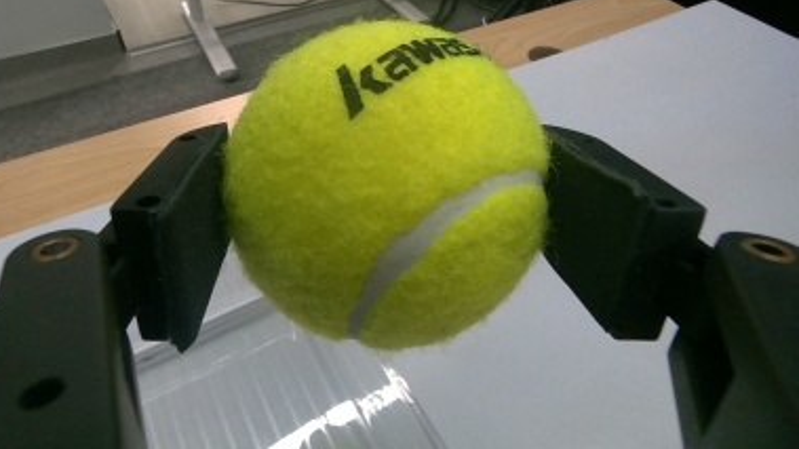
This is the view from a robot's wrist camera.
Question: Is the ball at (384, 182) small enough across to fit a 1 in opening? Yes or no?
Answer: no

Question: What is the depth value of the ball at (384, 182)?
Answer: approximately 6.2 cm

